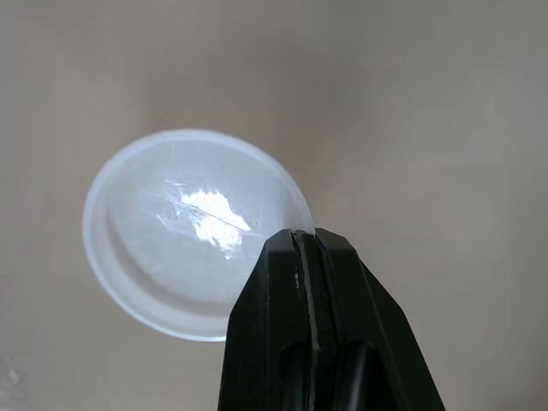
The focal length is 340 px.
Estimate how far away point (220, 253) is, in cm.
11.2
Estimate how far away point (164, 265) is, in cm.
11.1
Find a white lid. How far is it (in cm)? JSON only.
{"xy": [183, 207], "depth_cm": 10.7}
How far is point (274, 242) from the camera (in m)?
0.082
